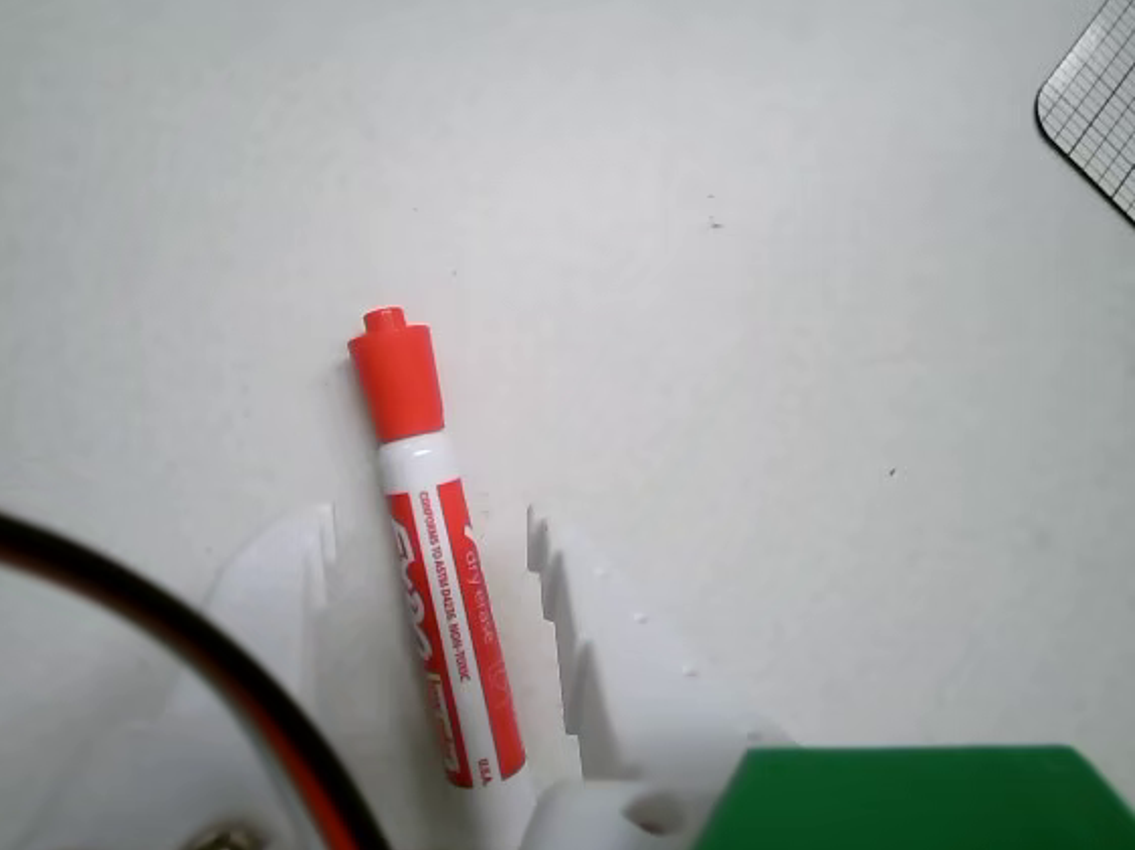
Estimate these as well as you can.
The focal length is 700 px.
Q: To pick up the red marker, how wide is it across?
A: roughly 1.8 centimeters
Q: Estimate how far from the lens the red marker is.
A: Roughly 16.0 centimeters.
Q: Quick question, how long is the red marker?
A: around 11.3 centimeters
